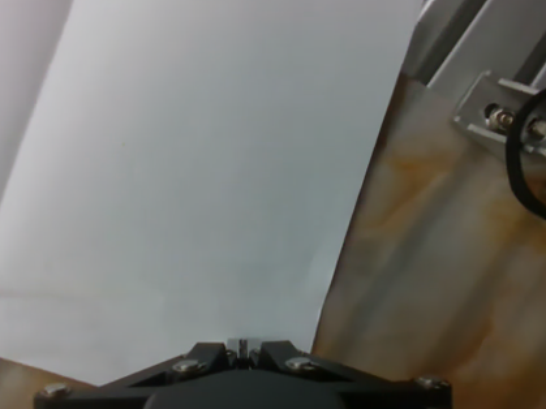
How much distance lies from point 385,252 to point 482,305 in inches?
2.02

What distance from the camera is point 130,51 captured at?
255 millimetres

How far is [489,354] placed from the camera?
0.902ft

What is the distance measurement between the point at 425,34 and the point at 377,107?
4.1 cm

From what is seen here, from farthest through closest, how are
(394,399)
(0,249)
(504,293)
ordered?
(504,293) > (0,249) > (394,399)

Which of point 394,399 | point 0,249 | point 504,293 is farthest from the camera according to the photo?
point 504,293

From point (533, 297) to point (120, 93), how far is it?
0.21 metres

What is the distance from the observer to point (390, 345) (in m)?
0.27

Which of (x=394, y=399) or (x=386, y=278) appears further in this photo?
(x=386, y=278)

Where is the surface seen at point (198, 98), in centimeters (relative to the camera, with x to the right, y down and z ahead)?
(-3.3, -4.7, 25.9)

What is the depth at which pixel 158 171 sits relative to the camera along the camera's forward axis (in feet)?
0.84

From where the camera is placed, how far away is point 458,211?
27.2 centimetres

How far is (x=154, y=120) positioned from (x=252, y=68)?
4.9cm

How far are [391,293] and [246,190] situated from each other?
0.264 ft

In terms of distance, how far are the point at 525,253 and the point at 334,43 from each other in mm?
130

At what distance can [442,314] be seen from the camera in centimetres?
27.2

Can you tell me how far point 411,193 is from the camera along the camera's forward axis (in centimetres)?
27.0

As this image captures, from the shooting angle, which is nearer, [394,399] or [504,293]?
[394,399]

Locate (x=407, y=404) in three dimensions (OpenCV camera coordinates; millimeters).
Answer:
(26, 39, 116)

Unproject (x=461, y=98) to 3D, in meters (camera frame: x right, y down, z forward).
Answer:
(0.086, -0.049, 0.271)

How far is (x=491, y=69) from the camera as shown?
27.4 centimetres

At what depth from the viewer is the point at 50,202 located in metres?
0.25

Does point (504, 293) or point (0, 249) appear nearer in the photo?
point (0, 249)
